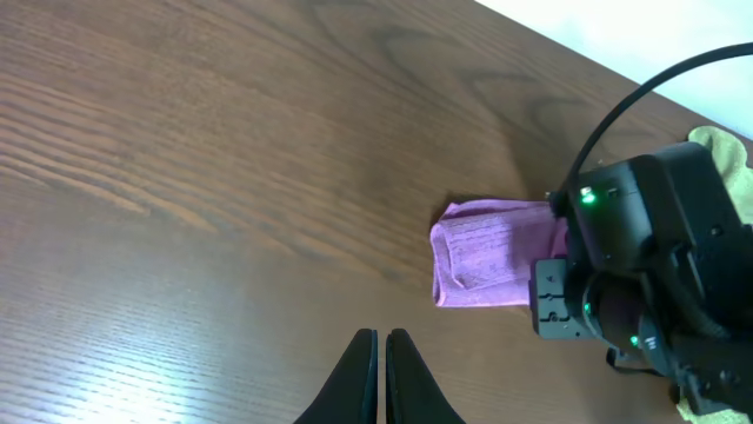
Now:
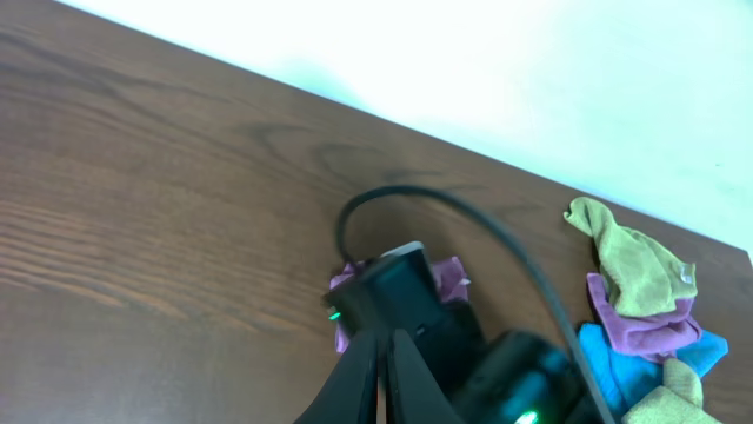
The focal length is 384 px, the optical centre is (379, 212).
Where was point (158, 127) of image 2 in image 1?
out of view
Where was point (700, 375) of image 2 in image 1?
out of view
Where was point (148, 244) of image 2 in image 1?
[171, 141]
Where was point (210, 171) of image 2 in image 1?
[245, 52]
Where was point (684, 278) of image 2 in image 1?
out of view
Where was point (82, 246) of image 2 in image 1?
[95, 137]
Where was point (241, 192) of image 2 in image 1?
[283, 83]
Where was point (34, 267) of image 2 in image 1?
[42, 158]
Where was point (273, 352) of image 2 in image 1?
[313, 280]
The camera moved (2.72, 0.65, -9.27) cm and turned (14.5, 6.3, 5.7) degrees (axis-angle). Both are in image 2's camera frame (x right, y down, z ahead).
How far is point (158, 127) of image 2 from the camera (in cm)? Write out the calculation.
Match in image 1: out of view, so can't triangulate
Depth by eye ≈ 47.2 cm
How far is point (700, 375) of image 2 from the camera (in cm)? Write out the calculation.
Match in image 1: out of view, so can't triangulate
Depth by eye ≈ 61.2 cm
